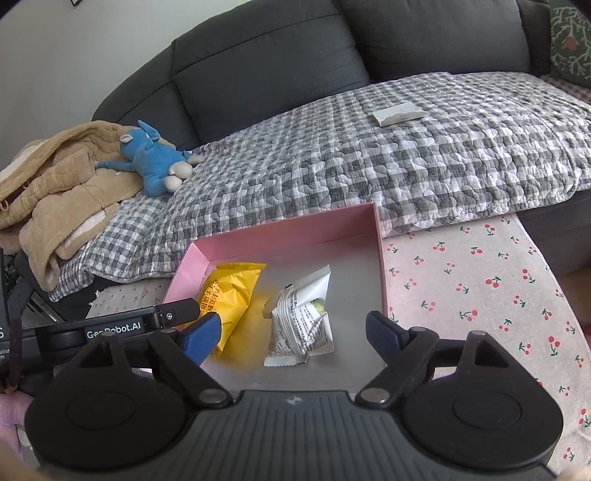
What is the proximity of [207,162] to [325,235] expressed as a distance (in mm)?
476

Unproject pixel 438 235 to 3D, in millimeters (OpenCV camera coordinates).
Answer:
(167, -19, 285)

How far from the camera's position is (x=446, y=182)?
0.906ft

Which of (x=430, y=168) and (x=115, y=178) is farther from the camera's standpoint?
(x=115, y=178)

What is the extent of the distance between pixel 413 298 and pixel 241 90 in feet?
2.378

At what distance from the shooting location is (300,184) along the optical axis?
0.353m

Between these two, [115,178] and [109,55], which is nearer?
[115,178]

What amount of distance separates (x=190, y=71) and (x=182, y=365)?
36.49 inches

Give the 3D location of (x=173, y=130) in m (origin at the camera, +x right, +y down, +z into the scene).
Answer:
(-0.403, -0.407, 0.795)

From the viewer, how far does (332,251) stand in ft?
1.032

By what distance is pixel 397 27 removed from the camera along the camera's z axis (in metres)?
0.511

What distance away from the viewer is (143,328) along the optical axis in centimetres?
15.9

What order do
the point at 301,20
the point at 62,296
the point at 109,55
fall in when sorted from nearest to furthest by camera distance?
the point at 301,20 → the point at 62,296 → the point at 109,55

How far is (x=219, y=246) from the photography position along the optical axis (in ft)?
1.196

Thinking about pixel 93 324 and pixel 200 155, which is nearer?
pixel 93 324

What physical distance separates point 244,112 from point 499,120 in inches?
25.83

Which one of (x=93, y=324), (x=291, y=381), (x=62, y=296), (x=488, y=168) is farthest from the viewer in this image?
(x=62, y=296)

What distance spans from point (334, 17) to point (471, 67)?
41.5 cm

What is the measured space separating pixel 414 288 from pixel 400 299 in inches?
0.74

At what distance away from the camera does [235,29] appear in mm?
627

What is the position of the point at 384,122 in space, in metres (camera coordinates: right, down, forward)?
(0.132, -0.186, 0.350)

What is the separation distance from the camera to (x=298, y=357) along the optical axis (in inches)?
9.08

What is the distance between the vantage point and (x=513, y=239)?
23.4cm
